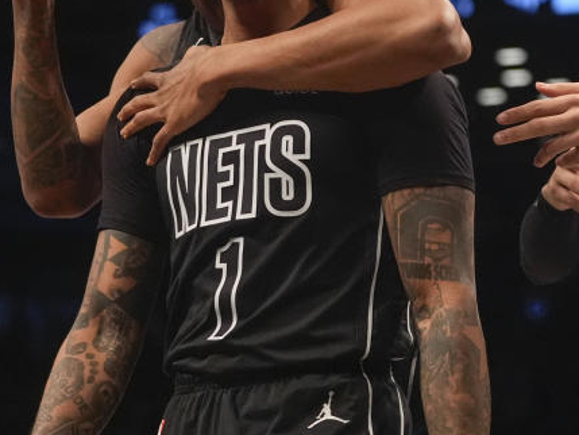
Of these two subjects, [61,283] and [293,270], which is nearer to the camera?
[293,270]

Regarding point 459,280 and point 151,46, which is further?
point 151,46

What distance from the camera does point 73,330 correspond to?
138 inches

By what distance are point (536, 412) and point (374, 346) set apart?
19.8m

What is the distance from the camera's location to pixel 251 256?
310cm

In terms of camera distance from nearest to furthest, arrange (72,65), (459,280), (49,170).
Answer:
(459,280)
(49,170)
(72,65)

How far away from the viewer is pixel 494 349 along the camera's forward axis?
24.3m

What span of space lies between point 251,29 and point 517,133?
67cm

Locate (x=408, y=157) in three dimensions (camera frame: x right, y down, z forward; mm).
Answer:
(218, -110, 3064)

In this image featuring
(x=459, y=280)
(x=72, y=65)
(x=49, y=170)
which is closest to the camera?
(x=459, y=280)

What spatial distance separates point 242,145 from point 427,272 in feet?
1.43

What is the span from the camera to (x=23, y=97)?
3.63m

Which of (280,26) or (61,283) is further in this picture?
(61,283)

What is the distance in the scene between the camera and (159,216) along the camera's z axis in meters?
3.45

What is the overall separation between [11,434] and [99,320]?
18.6 metres

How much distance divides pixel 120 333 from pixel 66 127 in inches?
20.3

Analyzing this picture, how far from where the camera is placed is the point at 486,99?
23547 mm

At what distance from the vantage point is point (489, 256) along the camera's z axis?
24.9m

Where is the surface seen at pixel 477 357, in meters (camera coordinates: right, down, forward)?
(0.33, 0.25, 2.97)

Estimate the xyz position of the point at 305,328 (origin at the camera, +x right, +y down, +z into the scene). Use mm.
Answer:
(29, 200, 3009)

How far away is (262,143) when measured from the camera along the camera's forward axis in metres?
3.13

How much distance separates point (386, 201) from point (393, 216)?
0.04 m

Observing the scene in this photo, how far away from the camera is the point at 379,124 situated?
3124mm
